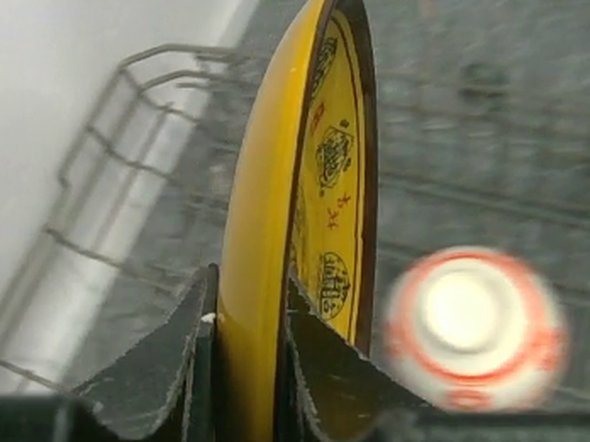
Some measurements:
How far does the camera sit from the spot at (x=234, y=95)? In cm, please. ~60.7 centimetres
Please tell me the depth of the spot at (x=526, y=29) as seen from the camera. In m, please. ~0.560 metres
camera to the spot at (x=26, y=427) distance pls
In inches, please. ~1.4 inches
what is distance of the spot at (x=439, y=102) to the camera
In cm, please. ~55.0 centimetres
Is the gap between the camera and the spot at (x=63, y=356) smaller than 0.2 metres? no
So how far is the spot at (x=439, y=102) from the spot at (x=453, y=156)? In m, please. ~0.054 metres
